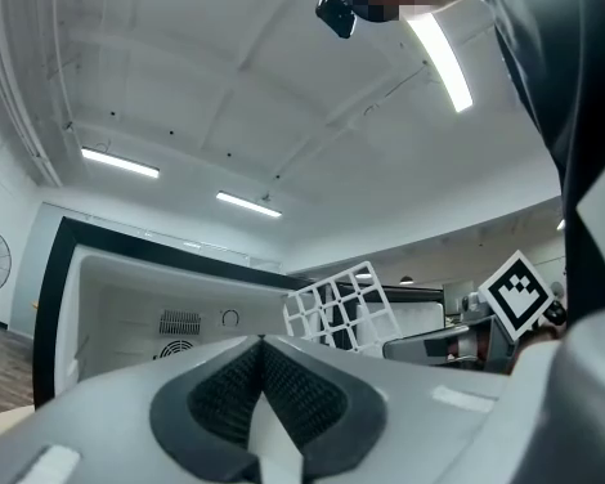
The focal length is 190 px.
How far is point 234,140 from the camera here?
123.27 inches

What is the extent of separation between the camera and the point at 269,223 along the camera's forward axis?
5.369m

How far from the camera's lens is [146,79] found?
1.725 m

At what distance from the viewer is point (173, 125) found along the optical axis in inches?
101.31

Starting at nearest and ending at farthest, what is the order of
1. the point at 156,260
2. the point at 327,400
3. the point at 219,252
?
the point at 327,400 → the point at 156,260 → the point at 219,252

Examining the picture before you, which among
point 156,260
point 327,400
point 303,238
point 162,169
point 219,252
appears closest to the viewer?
point 327,400

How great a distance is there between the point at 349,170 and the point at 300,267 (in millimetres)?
2540

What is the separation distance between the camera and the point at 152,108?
218.3 centimetres

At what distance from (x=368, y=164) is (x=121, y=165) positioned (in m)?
4.295

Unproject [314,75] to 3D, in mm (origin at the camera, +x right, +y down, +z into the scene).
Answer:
(253, -2250, 2191)

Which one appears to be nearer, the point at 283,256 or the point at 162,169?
the point at 162,169

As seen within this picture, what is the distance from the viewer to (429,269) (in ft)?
14.064

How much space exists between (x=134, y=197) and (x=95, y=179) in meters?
0.998

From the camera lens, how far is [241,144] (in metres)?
3.230

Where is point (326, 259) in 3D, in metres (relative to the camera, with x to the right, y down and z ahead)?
(0.542, 0.390, 4.411)

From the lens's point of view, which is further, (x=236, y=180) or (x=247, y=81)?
(x=236, y=180)

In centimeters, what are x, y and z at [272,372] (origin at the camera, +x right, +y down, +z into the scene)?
(-1.4, 7.3, 9.5)

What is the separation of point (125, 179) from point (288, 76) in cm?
390.0

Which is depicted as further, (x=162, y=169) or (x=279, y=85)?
(x=162, y=169)

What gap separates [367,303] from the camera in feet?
1.230

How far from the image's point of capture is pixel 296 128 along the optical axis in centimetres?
300.8

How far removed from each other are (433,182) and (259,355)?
405.6 centimetres

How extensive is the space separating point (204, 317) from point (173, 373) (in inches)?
15.28
